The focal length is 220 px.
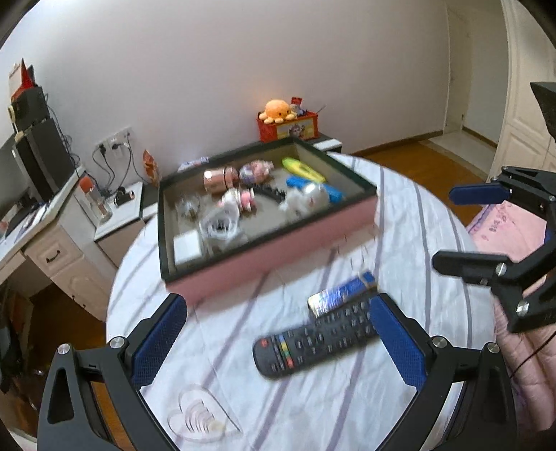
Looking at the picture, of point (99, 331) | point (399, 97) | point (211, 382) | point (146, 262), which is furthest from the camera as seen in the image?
point (399, 97)

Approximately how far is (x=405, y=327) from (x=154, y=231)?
0.388 meters

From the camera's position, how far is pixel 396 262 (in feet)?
0.802

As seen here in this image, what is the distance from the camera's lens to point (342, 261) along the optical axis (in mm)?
262

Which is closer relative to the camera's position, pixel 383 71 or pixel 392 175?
pixel 392 175

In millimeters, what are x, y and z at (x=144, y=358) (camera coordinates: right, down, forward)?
(-49, 49, 60)

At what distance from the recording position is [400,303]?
206mm

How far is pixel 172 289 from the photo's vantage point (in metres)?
0.212

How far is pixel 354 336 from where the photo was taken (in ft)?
0.597

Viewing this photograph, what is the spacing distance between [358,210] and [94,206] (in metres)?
1.174

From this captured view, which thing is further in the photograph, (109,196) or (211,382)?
(109,196)

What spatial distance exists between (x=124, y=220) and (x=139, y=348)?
1.080m

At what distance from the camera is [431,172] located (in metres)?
1.652

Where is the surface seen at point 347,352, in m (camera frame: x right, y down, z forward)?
(0.067, 0.121, 0.179)

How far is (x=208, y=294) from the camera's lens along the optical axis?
241mm

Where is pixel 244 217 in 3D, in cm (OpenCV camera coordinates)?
(-5.2, -1.2, 33.8)

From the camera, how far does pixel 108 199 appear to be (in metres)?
1.040

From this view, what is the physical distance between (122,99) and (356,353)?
4.512ft

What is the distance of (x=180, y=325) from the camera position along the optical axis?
0.097 m

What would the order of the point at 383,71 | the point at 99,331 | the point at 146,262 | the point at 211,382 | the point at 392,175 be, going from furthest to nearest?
the point at 383,71 → the point at 99,331 → the point at 392,175 → the point at 146,262 → the point at 211,382

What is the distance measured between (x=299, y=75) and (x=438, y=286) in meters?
1.470

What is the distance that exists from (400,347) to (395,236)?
0.234 metres

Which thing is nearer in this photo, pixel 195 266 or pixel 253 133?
pixel 195 266
